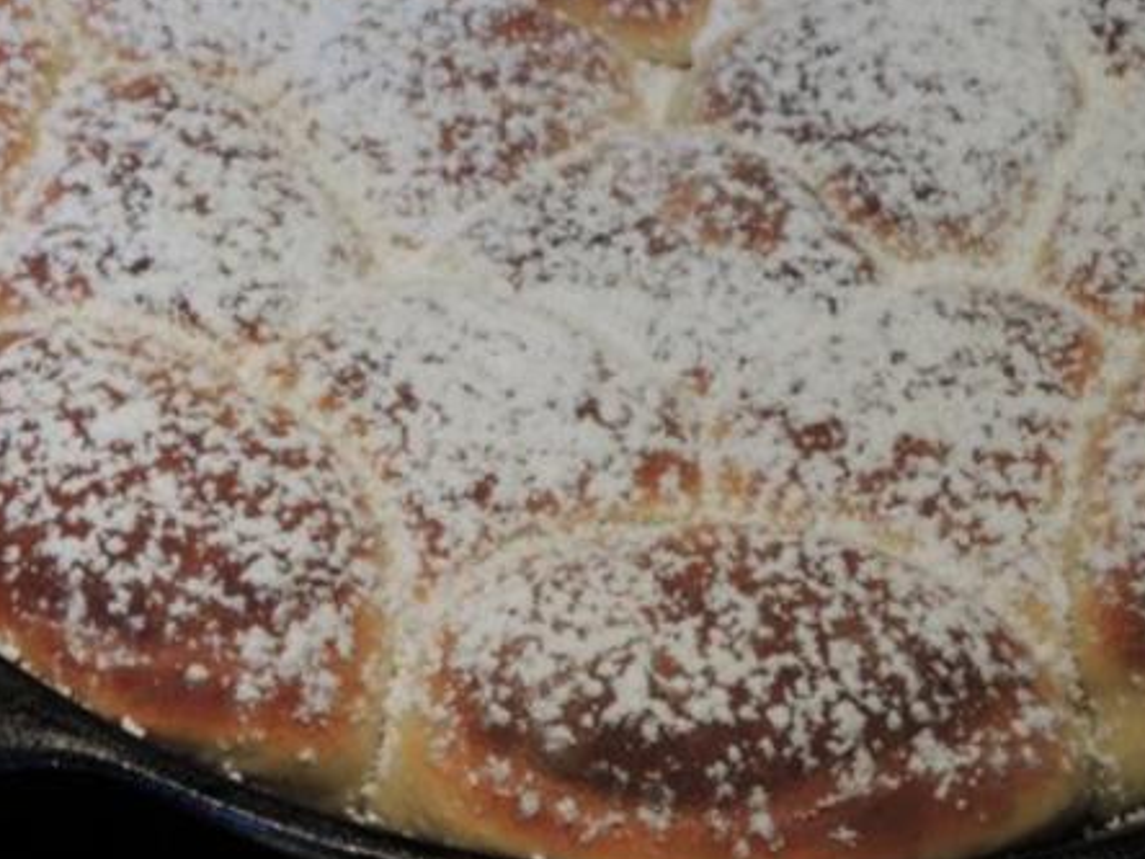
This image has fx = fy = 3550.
Question: Depth estimate for the golden brown bun @ (725, 710), please. (Unit: mm)
Answer: 425

Question: Depth estimate for the surface at (406, 486), please. (Unit: mm)
Answer: 455

Question: Depth estimate for the surface at (934, 831), please. (Unit: mm)
Answer: 425

Question: Depth estimate for the surface at (1068, 607), please. (Unit: mm)
Answer: 452

Question: Depth estimate for the surface at (852, 610), please. (Unit: mm)
Answer: 438

Question: Could you tell me how far apart the golden brown bun @ (725, 710) and the surface at (1068, 607) really are in mm?
Answer: 54

Question: Distance from the surface at (852, 610) to the surface at (934, 831) in mm?
Answer: 30

